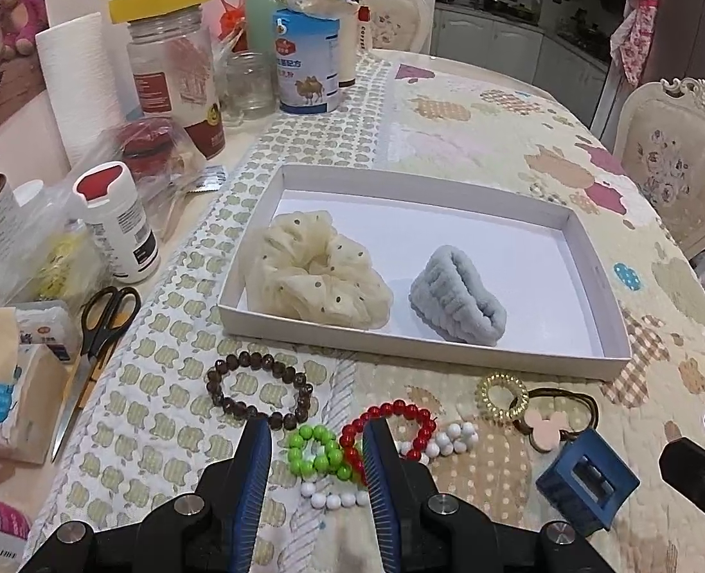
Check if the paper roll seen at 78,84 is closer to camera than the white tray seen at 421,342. no
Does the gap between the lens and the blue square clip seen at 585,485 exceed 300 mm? no
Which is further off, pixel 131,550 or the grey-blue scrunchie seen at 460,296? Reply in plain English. From the camera's viewpoint, the farther of pixel 131,550 and the grey-blue scrunchie seen at 460,296 is the grey-blue scrunchie seen at 460,296.
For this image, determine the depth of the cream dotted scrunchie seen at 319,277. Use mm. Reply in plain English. The cream dotted scrunchie seen at 319,277 has a depth from the camera of 279 mm.
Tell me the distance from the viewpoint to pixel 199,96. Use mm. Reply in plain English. In this image, the depth of pixel 199,96 is roughly 427 mm.
